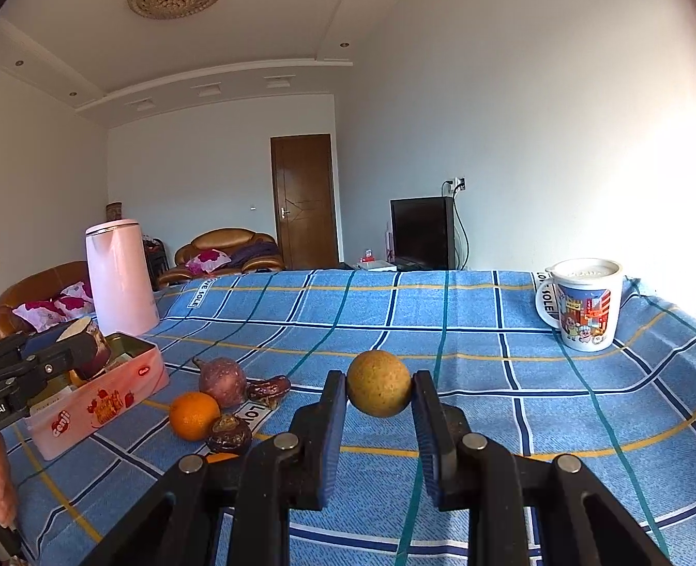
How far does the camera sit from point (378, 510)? About 6.0 in.
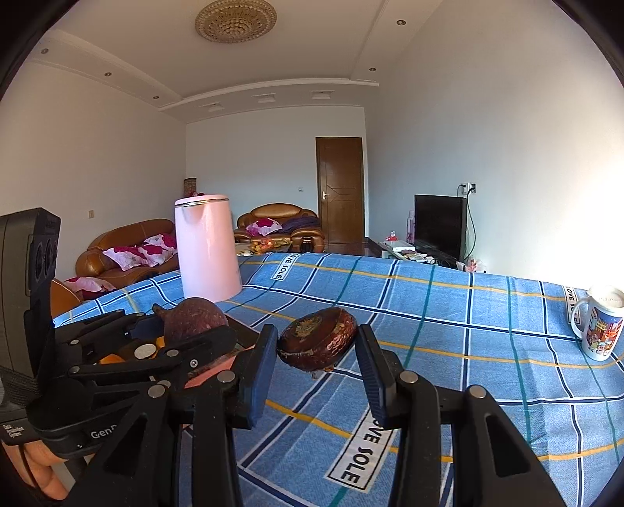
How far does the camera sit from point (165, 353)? About 4.0 in.
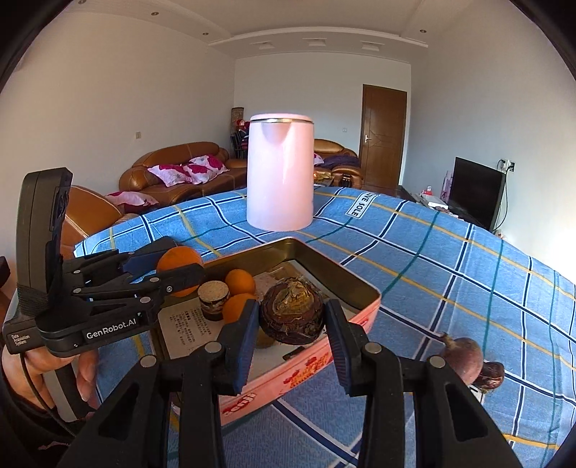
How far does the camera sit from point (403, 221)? About 15.2 in.
